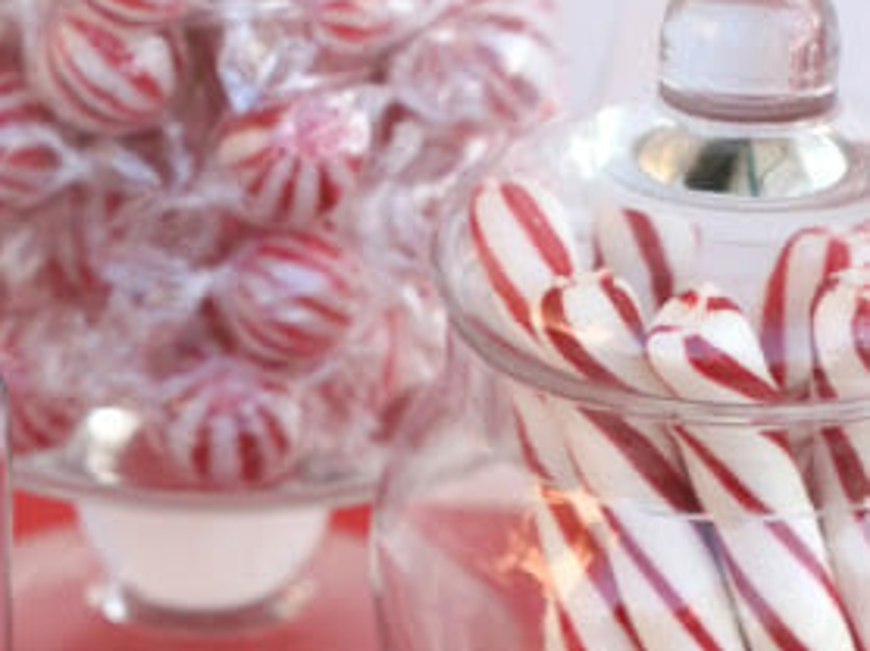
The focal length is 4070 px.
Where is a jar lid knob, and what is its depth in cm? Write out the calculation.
Position in the image: (749, 45)
Edges: (661, 32), (837, 54)
Size in the image = √((837 − 661)² + (54 − 32)²) = 177 px
Actual size ≈ 2.3 cm
Distance from the camera = focal length × actual size ÷ size in the image = 4070 × 2.3 ÷ 177 = 52.9 cm
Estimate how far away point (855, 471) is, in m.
0.527
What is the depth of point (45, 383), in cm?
60.2
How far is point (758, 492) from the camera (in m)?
0.525
